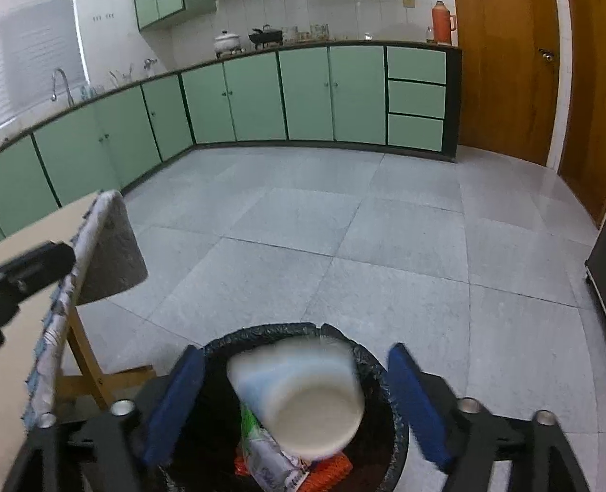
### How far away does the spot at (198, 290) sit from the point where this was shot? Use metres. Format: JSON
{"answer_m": 0.982}

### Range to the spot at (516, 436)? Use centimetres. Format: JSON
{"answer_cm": 5.5}

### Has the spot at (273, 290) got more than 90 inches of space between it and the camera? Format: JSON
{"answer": false}

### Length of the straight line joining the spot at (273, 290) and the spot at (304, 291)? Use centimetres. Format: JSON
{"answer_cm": 10.3}

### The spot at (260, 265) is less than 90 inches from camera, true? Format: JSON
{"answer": true}

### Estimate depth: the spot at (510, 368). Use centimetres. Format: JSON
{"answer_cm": 61.1}

